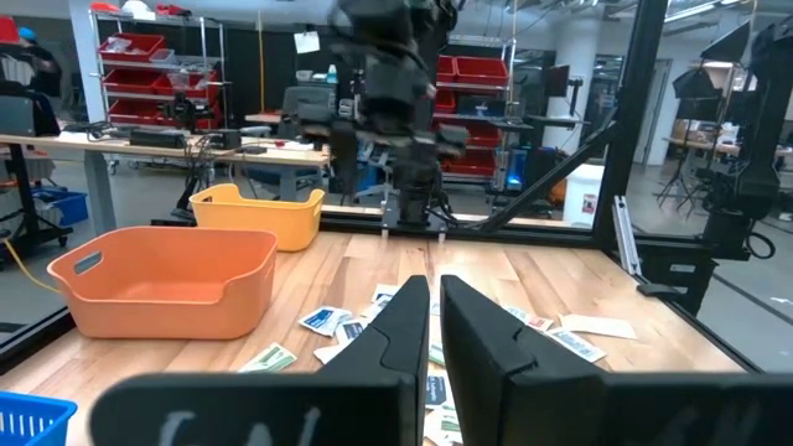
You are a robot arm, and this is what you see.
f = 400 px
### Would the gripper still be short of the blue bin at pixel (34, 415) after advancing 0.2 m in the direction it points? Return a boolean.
False

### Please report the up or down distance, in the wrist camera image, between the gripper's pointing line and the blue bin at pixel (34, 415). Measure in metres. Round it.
Down by 0.14 m

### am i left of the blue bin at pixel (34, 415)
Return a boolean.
False

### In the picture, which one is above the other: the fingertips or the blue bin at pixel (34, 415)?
The fingertips

